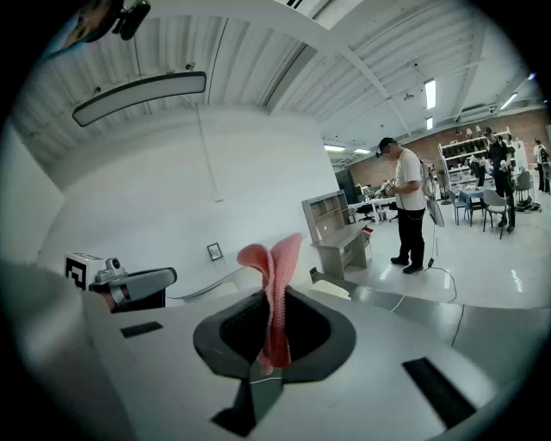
Between the spot at pixel (x=362, y=152) and the pink cloth seen at (x=274, y=293), the one lying at greater depth is the spot at pixel (x=362, y=152).
The distance from the camera to the spot at pixel (x=298, y=121) exceeds that to the spot at pixel (x=167, y=170) by 0.92 m.
From where the picture was taken, the spot at pixel (x=194, y=170) is about 1.16 m away.
The straight-line distance between the pink cloth seen at (x=274, y=293) and the spot at pixel (x=191, y=241) is 1.30 m.
The Euclidean distance from the spot at pixel (x=362, y=152) to the spot at pixel (x=194, y=170) measures 5.77 m.
Taking depth into account, the spot at pixel (x=298, y=121) and the spot at pixel (x=238, y=236) are 2.16 m apart.
The spot at pixel (x=358, y=168) sits 5.09 m from the camera.
